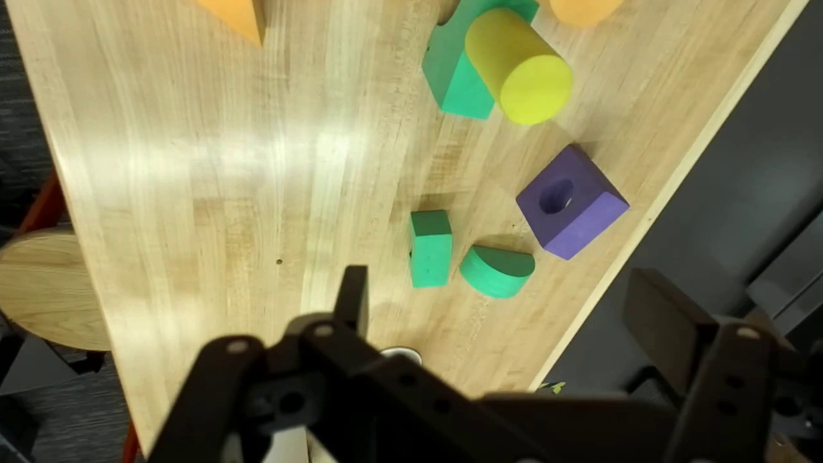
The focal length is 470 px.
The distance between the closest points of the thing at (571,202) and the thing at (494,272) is 6.2 cm.
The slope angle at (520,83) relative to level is 5 deg.
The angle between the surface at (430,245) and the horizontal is 2 deg.
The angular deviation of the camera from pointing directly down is 42 deg.
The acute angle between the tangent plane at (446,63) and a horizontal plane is 90 deg.
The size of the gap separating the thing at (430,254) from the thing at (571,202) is 7.2 cm.
